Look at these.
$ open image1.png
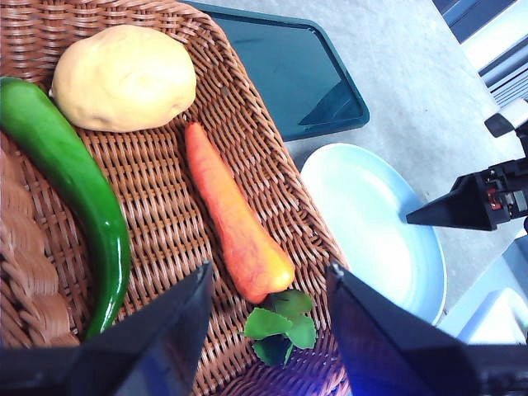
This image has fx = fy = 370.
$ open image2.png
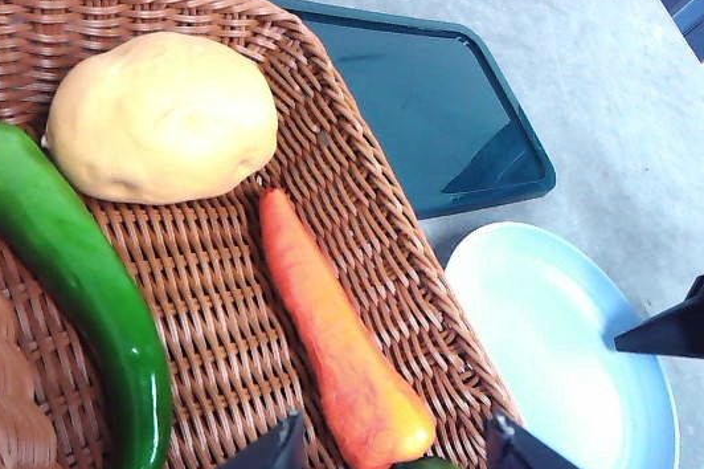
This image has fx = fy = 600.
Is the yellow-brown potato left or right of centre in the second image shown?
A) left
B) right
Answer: A
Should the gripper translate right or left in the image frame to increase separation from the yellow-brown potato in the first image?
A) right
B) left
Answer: A
